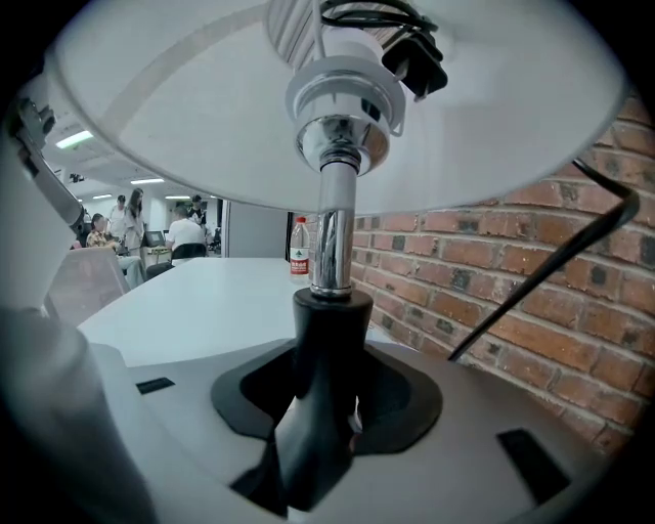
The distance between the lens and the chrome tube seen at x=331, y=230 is 2.5 inches.
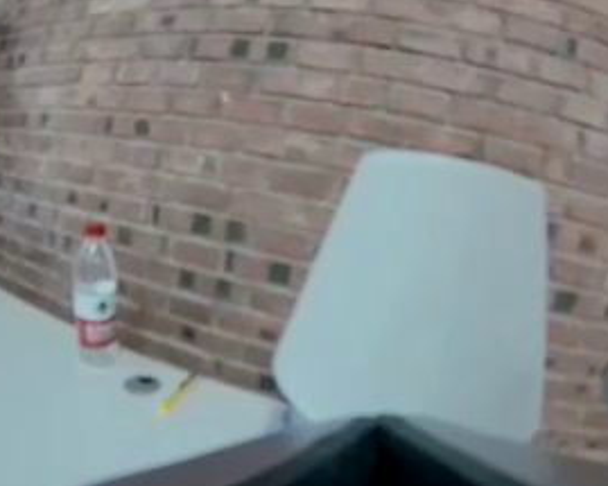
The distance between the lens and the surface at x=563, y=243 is 19.3 inches.
